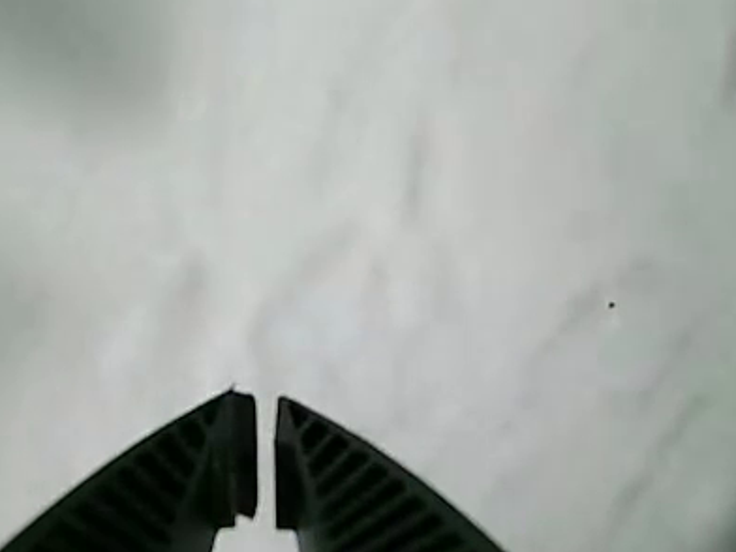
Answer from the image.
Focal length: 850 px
Query: distance camera point (618,258)
In millimetres, please. Reply in plain English.
Result: The depth is 173 mm.
Query: Point (673,541) or point (539,252): which one is nearer the camera? Reply in plain English.
Result: Closer: point (539,252)
Query: Tell me how far into the scene point (383,49) sits, measured from the camera. In millimetres, please. Reply in plain English.
Result: Depth: 152 mm.
Query: Given point (635,306) and point (96,541), return the one closer to the camera. Reply in plain English.
Result: Point (96,541) is closest.
Query: At what distance from the camera does point (676,224) appear (millimetres)? Reply in plain English.
Result: Looks like 171 mm.
